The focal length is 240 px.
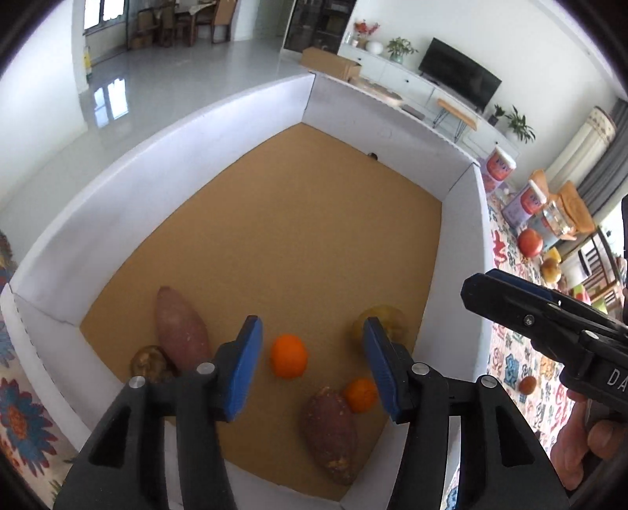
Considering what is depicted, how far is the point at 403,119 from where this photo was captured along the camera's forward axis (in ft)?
0.99

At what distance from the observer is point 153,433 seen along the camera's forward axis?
48 millimetres

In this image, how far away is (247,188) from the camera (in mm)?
268

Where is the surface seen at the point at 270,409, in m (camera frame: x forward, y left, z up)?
(0.165, 0.032, -0.119)

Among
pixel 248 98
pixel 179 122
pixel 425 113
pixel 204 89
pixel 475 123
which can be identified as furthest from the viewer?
pixel 425 113

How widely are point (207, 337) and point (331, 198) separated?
0.21 metres

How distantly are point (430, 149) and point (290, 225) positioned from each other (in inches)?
9.89

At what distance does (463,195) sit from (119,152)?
5.290 feet

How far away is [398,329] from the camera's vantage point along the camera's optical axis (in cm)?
18.7

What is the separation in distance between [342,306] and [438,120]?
2732 millimetres

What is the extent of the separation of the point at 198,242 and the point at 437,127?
2.71 m

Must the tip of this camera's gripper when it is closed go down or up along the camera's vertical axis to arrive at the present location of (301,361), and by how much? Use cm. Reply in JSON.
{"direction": "down", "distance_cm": 4.0}

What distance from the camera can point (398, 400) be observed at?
2.55 inches

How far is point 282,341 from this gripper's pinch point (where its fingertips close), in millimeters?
56

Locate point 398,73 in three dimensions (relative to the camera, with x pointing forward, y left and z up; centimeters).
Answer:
(193.6, -94.8, 203.2)

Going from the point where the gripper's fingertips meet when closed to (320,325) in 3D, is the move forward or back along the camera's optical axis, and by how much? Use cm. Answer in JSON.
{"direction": "forward", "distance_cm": 8.1}

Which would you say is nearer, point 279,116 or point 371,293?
point 371,293

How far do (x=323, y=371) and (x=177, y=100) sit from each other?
2047 mm

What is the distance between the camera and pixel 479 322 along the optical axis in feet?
0.47

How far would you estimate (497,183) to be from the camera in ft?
1.33

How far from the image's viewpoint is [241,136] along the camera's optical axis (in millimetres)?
259

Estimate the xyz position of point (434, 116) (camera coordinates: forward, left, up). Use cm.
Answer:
(207.9, -135.7, 157.9)

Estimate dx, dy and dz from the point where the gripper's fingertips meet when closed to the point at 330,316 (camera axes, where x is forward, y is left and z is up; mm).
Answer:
(88, -18, -17)

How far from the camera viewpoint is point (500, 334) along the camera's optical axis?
267 millimetres

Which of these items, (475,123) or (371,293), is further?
(475,123)

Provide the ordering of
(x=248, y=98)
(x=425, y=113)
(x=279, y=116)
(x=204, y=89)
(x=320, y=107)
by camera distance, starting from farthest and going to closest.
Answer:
(x=425, y=113)
(x=204, y=89)
(x=320, y=107)
(x=279, y=116)
(x=248, y=98)

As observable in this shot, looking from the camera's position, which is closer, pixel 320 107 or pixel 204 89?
pixel 320 107
